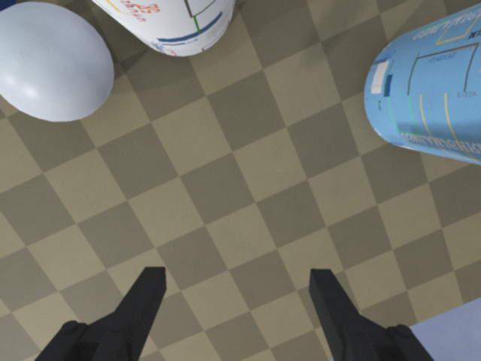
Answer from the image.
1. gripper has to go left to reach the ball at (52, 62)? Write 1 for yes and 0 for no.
1
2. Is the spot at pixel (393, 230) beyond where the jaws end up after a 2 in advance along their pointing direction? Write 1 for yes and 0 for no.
1
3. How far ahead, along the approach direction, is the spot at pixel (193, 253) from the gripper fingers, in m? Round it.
0.08 m
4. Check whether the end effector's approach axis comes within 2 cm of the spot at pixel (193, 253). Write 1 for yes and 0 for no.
0
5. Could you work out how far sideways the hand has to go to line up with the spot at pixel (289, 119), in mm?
Right: 34 mm
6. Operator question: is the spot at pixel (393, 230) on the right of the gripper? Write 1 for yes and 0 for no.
1
